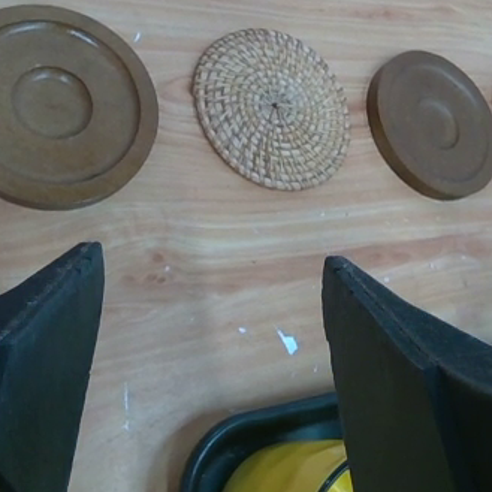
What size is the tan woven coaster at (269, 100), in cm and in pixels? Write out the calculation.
Physical size ≈ 10.5 cm
Opposite edges: (234, 33), (310, 185)
Size in pixels = √((310 − 234)² + (185 − 33)²) = 170 px
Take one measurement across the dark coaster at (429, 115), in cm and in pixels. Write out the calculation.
Physical size ≈ 10.7 cm
Opposite edges: (397, 55), (467, 194)
Size in pixels = √((467 − 397)² + (194 − 55)²) = 156 px
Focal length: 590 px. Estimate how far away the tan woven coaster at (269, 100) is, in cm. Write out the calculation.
Distance = focal length × physical size / size in pixels = 590 × 10.5 / 170 = 36.4 cm
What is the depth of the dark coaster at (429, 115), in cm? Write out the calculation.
Distance = focal length × physical size / size in pixels = 590 × 10.7 / 156 = 40.5 cm
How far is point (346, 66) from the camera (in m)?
0.396
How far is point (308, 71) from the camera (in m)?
0.373
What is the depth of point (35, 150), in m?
0.283
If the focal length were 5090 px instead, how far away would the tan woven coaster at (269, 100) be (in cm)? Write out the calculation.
Distance = focal length × physical size / size in pixels = 5090 × 10.5 / 170 = 314.4 cm
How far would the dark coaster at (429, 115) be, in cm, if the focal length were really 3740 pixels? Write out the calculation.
Distance = focal length × physical size / size in pixels = 3740 × 10.7 / 156 = 256.5 cm
